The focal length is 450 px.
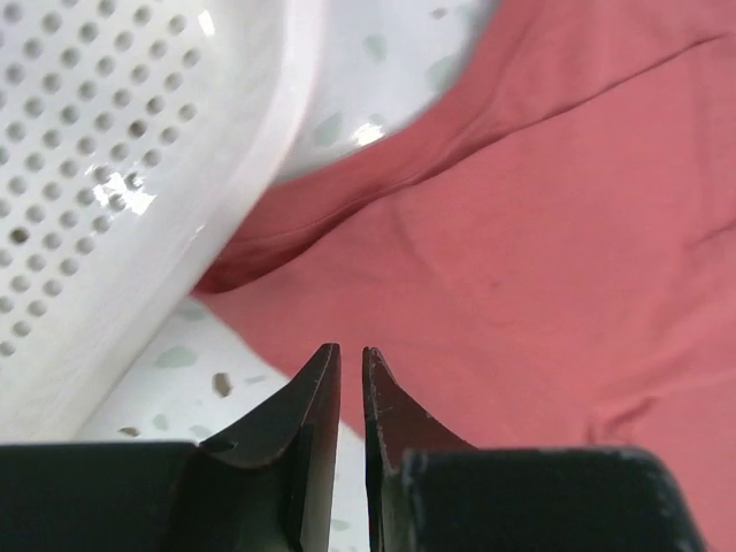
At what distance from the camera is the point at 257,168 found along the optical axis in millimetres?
116

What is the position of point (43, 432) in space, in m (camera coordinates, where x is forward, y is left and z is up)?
(0.206, 0.155, -0.071)

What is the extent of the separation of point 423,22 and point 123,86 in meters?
0.13

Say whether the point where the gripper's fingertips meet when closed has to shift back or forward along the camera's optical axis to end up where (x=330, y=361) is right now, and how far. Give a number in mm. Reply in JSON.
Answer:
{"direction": "back", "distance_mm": 24}

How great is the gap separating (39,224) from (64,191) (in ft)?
0.06

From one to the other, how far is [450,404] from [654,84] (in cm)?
19.5

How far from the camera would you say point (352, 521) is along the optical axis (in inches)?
10.43

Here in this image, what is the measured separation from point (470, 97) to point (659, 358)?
0.20 m

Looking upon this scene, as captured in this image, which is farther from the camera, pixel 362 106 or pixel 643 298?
pixel 643 298

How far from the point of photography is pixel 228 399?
0.23 m

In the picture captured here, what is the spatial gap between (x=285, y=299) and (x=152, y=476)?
184 mm

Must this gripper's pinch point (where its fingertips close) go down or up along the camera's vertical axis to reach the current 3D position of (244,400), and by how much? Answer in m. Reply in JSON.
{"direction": "down", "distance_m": 0.037}

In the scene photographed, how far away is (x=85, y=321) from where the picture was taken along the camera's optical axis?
0.655ft

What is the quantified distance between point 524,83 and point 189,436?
9.41 inches

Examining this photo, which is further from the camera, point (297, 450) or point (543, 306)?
point (543, 306)

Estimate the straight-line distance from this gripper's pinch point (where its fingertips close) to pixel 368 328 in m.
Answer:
0.08

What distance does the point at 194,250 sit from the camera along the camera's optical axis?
0.393 ft

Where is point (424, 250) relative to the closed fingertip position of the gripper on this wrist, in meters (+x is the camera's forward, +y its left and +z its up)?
(0.073, -0.032, 0.039)

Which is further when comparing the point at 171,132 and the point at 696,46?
the point at 696,46

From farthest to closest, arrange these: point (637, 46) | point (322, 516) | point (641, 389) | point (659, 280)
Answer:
1. point (641, 389)
2. point (659, 280)
3. point (637, 46)
4. point (322, 516)

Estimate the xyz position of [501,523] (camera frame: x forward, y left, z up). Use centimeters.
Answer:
(3.0, -0.9, -1.6)

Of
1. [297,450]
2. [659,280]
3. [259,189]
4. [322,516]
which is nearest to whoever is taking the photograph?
[297,450]

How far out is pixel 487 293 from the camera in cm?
23.6

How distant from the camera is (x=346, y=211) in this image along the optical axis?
0.21 m

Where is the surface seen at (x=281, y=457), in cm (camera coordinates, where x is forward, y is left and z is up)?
(6.2, 1.3, -2.4)

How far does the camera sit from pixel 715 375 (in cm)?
28.5

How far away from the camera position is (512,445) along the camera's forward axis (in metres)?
0.27
